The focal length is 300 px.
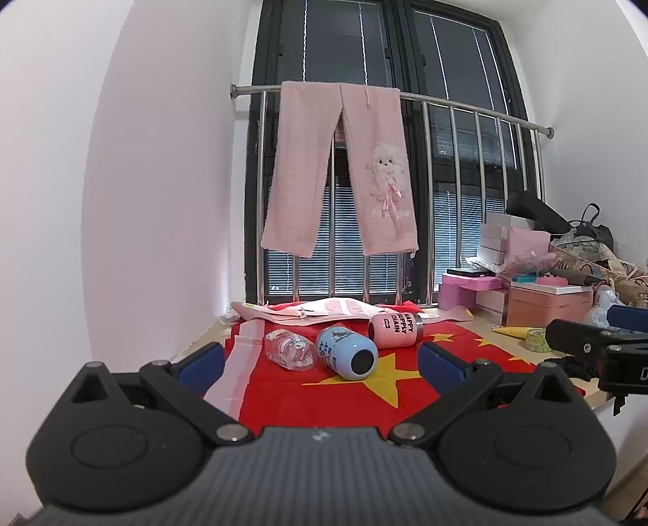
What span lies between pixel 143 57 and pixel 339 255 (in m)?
0.950

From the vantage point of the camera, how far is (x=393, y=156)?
1013 millimetres

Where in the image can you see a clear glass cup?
[290, 350]

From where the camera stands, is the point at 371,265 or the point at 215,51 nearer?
the point at 215,51

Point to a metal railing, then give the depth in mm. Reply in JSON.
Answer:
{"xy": [430, 202], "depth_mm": 1138}

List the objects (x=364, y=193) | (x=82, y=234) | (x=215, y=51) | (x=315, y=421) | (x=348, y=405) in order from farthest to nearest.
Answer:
(x=364, y=193) > (x=215, y=51) > (x=348, y=405) > (x=315, y=421) > (x=82, y=234)

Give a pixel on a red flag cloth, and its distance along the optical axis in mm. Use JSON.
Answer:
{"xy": [365, 401], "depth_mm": 431}

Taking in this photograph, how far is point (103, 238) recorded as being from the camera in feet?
1.108

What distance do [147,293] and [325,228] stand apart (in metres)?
0.758

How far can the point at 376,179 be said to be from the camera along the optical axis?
1019 millimetres

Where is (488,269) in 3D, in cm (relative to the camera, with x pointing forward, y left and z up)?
(100.0, -60.7, 0.8)

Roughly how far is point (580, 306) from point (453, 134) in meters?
0.870

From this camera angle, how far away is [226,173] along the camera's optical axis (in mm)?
1073

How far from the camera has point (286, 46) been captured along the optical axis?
1158mm

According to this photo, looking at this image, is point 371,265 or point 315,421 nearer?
point 315,421

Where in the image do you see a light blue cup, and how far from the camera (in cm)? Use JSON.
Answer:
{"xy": [346, 353], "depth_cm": 49.9}

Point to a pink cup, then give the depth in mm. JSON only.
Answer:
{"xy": [396, 330], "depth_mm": 659}

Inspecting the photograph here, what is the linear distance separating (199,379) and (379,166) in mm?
1021

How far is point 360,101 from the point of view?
1028mm

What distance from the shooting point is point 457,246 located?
1162 mm

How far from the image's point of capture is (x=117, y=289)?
37.9 centimetres

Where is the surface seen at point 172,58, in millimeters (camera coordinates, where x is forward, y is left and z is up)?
(461, 320, 452)
